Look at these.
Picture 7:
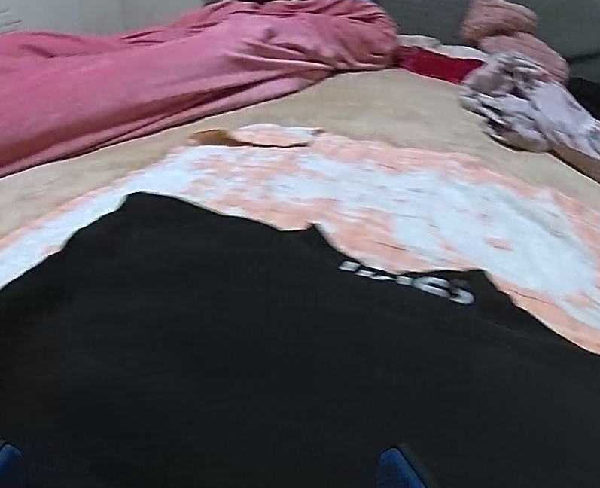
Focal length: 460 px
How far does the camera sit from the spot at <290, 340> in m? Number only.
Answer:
0.244
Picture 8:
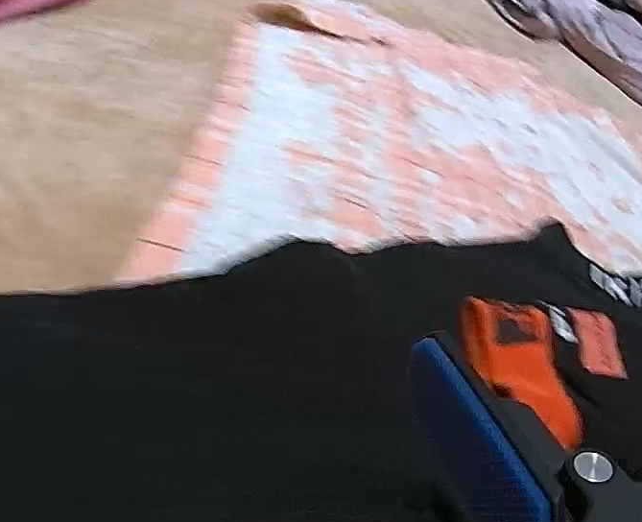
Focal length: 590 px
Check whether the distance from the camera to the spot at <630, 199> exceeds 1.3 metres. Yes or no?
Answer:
No.
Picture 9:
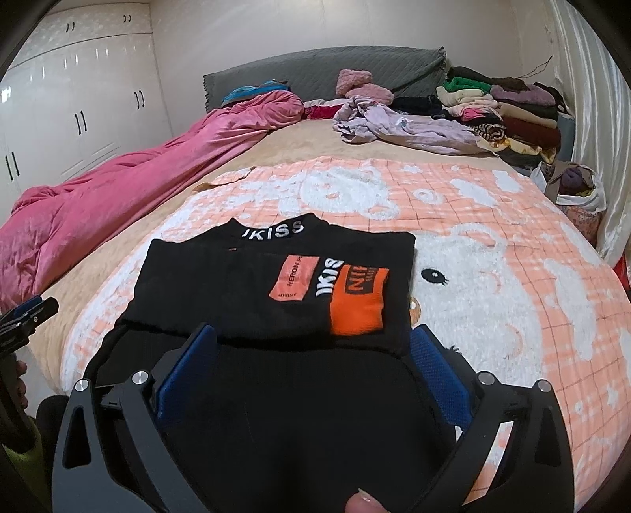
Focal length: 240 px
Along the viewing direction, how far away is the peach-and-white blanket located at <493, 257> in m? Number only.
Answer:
0.272
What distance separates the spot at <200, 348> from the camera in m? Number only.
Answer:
0.092
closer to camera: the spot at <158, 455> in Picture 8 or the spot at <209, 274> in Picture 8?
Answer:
spot at <158, 455> in Picture 8
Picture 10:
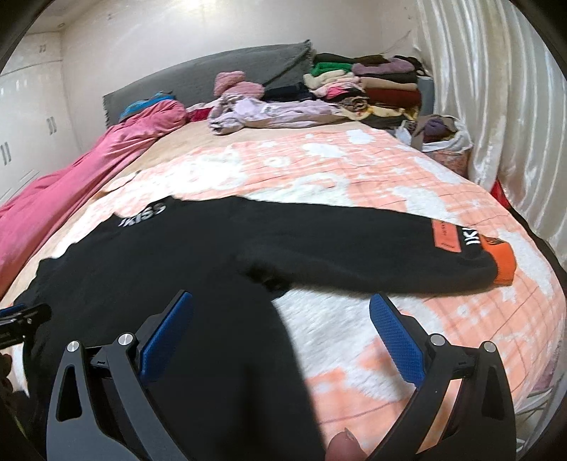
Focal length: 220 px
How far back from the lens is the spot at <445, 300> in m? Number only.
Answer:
0.162
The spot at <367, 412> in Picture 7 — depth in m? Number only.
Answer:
0.211
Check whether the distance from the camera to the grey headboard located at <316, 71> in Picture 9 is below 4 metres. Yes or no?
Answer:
Yes.
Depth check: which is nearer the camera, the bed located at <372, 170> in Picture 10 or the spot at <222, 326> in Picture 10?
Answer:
spot at <222, 326> in Picture 10
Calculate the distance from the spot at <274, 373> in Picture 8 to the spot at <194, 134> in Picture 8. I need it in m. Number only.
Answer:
0.182
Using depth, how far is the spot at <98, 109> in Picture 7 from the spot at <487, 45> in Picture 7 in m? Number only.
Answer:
1.479
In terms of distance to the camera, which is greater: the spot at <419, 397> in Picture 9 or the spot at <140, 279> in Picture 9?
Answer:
spot at <140, 279> in Picture 9
